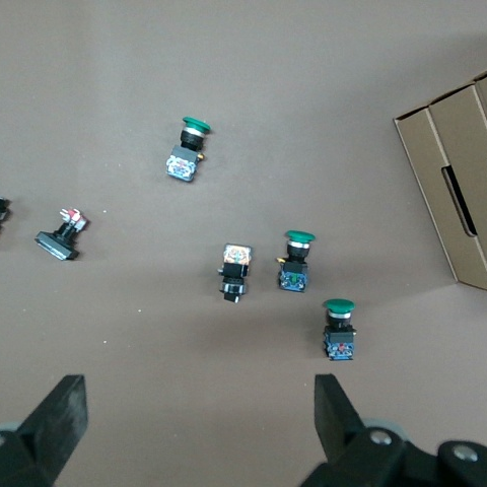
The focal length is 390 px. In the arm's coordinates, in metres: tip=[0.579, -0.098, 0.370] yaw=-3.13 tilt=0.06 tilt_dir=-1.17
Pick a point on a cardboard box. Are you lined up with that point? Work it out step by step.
Cardboard box: at (475, 142)
Spot straight below the gripper: (222, 274)
Gap right in the image: about 0.256 m
Gap up in the image: about 0.145 m
Image right, in the arm's axes = (cos(yaw), sin(yaw)) = (cos(-3.13), sin(-3.13)) = (-1.000, -0.012)
Image up, in the arm's axes = (-sin(yaw), cos(yaw)) = (0.012, -1.000)
Move = gap right * image right + gap up * image up = 0.256 * (-1.000, -0.012) + 0.145 * (0.012, -1.000) = (-0.254, -0.148) m
Target = tip + move = (0.579, -0.098) + (-0.254, -0.148) = (0.325, -0.246) m
Distance to move = sqrt((-0.254)^2 + (-0.148)^2) = 0.294 m
Lined up (within 0.02 m)? 0.294 >= 0.02, so no
